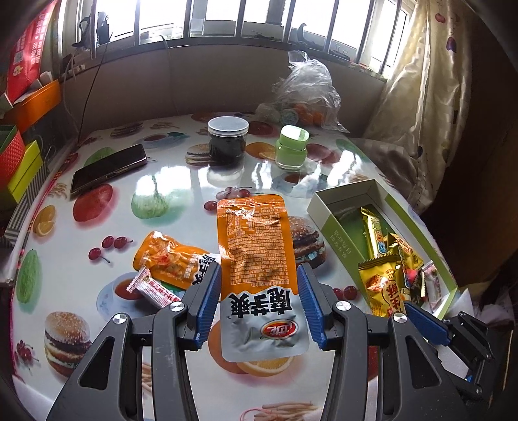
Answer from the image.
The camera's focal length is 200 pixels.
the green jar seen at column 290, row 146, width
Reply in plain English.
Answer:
Around 5.3 centimetres across.
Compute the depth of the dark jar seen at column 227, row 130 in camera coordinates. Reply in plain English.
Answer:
It's about 29.3 centimetres away.
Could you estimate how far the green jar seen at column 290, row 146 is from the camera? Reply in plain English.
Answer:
Roughly 30.9 centimetres.
